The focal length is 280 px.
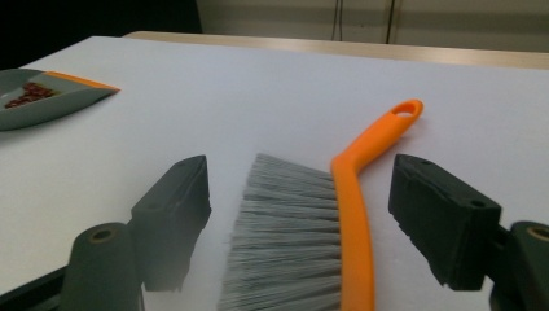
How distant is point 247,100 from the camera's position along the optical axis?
1.012ft

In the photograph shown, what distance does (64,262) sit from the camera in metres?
0.18

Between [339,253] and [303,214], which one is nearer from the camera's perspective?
[339,253]

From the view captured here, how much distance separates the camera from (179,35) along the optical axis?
1.910 ft

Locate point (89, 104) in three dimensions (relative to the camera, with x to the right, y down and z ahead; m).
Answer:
(-0.226, -0.062, 0.344)

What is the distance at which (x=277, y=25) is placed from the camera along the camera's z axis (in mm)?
1446

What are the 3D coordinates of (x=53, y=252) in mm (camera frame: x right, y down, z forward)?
(-146, 65, 186)

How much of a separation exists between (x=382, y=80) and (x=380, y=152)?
126 mm

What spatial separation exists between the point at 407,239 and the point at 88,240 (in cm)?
16.0

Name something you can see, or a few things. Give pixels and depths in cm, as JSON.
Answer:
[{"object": "brush", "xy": [311, 233], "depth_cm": 17.2}]

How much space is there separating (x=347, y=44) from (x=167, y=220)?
17.72 inches

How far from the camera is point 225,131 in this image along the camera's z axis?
267mm

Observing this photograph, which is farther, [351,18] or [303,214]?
[351,18]

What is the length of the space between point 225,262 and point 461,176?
0.553ft

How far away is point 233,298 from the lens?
150mm

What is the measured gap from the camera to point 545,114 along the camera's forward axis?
0.23 m

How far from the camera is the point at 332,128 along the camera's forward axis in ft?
0.83

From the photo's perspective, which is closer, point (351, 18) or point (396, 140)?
point (396, 140)
